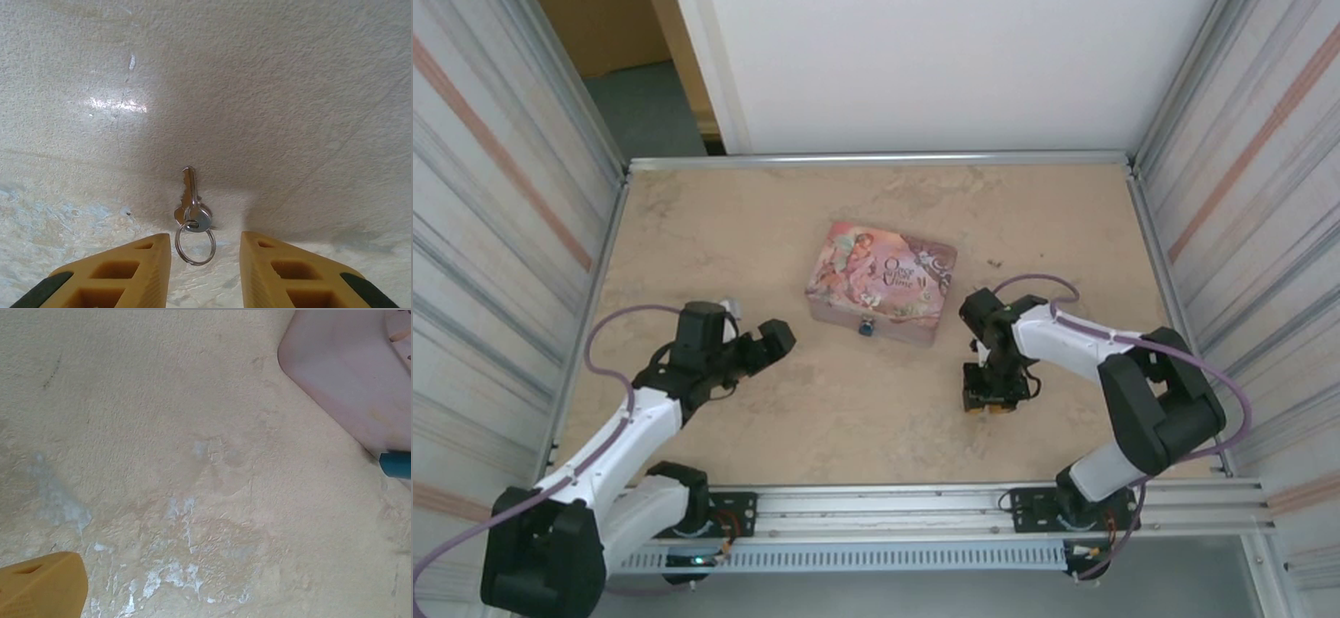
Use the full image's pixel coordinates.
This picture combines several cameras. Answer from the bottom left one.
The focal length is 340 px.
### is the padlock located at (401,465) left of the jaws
No

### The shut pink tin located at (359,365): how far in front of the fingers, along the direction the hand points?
About 98 millimeters

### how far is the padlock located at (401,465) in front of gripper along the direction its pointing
About 129 millimeters

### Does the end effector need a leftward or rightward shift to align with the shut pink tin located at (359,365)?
Right

